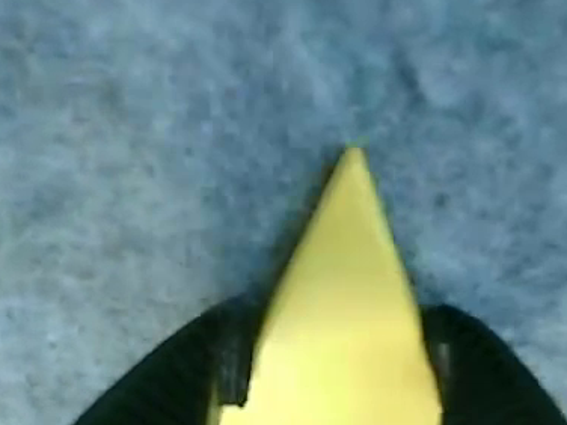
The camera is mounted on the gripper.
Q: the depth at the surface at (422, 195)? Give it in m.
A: About 0.091 meters
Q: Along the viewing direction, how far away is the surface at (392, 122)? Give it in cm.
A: About 8.7 centimeters
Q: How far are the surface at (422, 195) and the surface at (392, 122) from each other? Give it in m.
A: About 0.011 meters
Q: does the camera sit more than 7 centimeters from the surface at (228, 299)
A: Yes
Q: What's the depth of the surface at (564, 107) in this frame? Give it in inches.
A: About 3.2 inches
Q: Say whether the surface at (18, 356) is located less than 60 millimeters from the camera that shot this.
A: No
